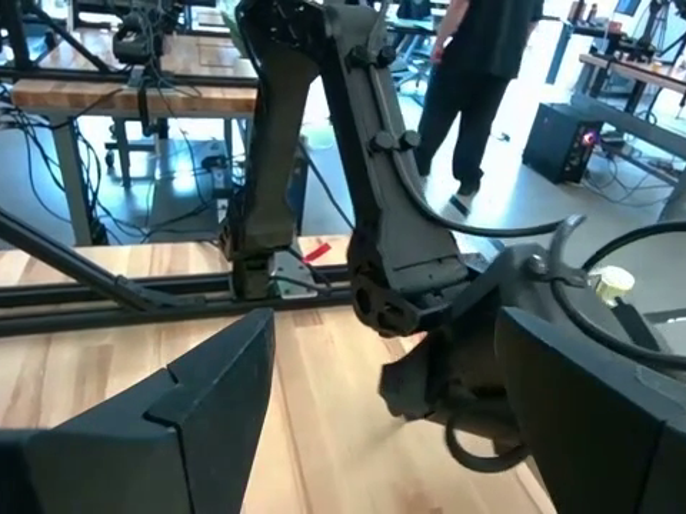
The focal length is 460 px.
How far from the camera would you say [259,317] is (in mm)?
100

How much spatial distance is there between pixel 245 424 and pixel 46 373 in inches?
20.82

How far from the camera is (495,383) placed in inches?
9.35

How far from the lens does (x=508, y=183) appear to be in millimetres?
3113

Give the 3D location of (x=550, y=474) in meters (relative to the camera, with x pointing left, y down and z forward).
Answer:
(-0.041, 0.043, 0.089)

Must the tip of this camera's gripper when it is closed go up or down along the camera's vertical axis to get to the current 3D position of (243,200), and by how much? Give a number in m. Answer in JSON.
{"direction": "up", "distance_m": 0.082}

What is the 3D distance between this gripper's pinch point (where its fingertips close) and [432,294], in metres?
0.185

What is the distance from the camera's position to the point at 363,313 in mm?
303

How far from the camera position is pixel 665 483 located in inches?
2.36

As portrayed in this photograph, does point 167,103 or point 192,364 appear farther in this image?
point 167,103

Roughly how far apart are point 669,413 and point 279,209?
0.494 m

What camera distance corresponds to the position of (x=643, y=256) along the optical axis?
8.287 ft

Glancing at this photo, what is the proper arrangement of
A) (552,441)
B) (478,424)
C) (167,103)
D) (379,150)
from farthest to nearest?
(167,103) → (379,150) → (478,424) → (552,441)

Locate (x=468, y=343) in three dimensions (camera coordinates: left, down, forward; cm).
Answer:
(-6.7, 4.6, 24.6)

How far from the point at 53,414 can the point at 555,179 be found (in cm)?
335.2

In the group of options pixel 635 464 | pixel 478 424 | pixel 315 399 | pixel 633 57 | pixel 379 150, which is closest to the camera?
pixel 635 464

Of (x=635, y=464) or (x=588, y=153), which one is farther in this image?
(x=588, y=153)

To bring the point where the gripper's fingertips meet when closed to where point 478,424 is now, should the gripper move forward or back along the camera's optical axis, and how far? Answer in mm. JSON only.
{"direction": "forward", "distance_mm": 154}

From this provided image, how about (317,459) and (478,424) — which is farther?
(317,459)

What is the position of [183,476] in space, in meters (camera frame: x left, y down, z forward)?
(0.021, 0.029, 0.061)

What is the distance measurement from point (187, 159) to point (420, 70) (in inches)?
108.76

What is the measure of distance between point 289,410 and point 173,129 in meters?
2.645

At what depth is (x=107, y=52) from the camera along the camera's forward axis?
4.965ft

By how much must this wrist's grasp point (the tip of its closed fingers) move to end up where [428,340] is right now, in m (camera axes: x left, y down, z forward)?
(-0.040, 0.034, 0.176)

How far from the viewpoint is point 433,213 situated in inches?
12.15

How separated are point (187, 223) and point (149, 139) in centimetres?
76.8

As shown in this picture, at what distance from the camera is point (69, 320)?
0.557 metres
